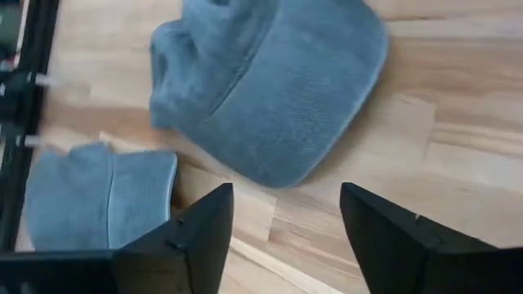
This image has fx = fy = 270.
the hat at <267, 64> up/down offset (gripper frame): Up 1.8 inches
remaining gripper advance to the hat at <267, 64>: 2.9 inches
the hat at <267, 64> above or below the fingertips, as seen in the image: Above
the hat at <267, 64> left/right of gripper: Left
